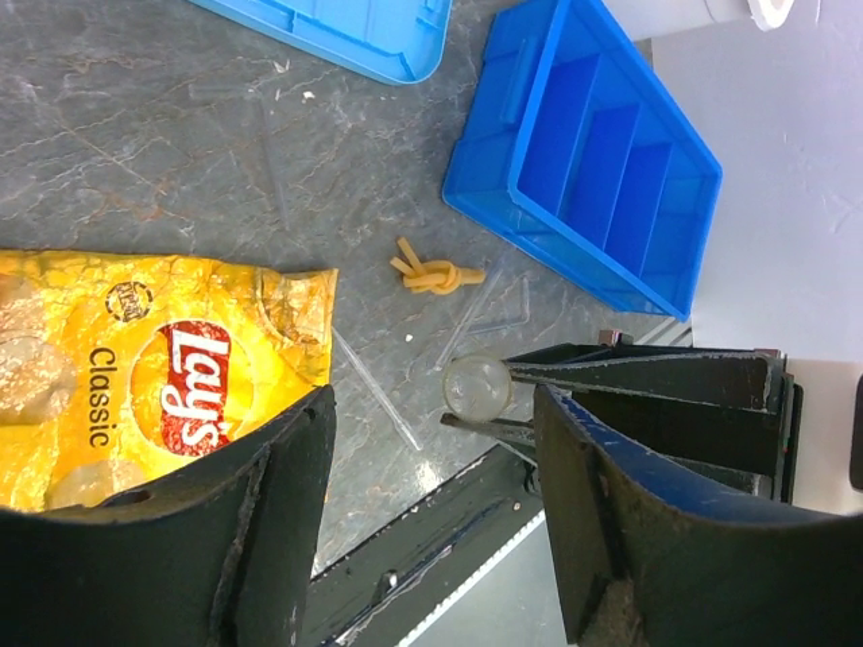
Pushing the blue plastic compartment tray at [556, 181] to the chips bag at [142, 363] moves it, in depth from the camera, closer
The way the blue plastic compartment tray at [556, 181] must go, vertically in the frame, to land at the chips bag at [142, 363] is down.
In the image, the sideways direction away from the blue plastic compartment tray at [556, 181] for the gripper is left.
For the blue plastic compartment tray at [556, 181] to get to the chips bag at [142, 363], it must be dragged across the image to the left.
